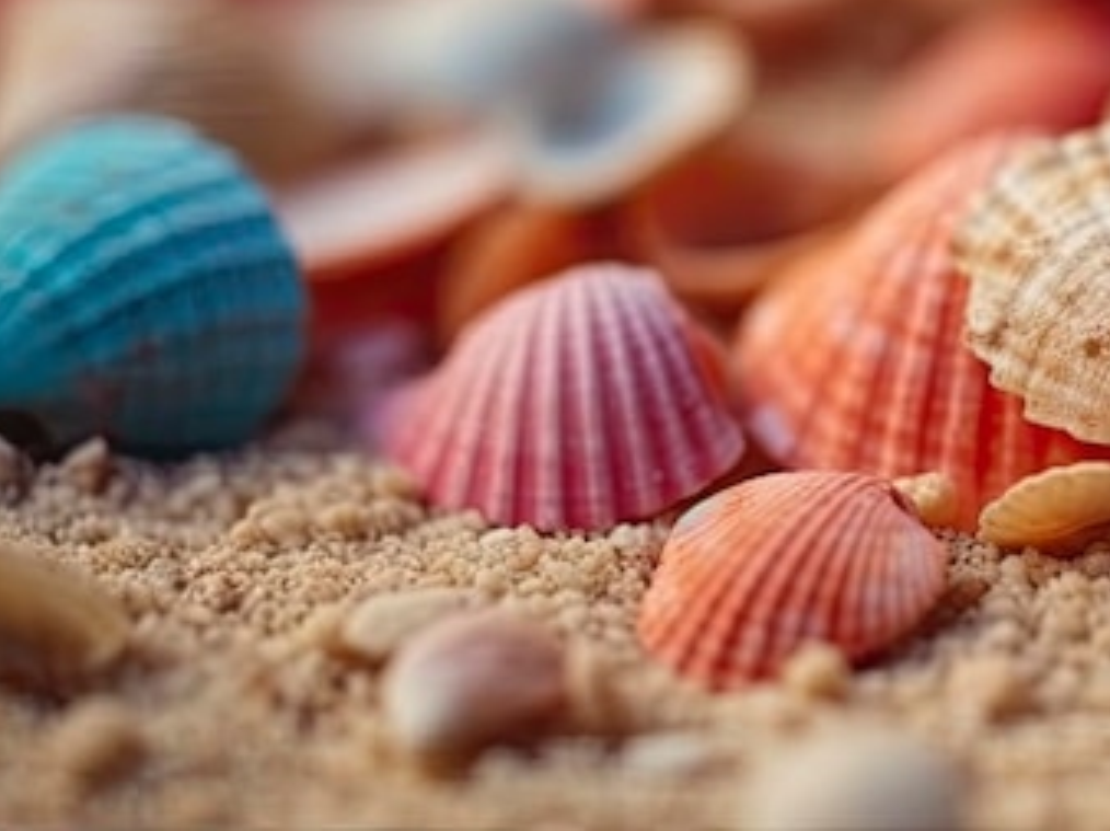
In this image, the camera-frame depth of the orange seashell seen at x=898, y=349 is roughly 25 cm.
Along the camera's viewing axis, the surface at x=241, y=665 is 22 cm out.
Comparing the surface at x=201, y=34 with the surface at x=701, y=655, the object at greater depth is the surface at x=201, y=34.
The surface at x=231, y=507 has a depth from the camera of 25 cm.
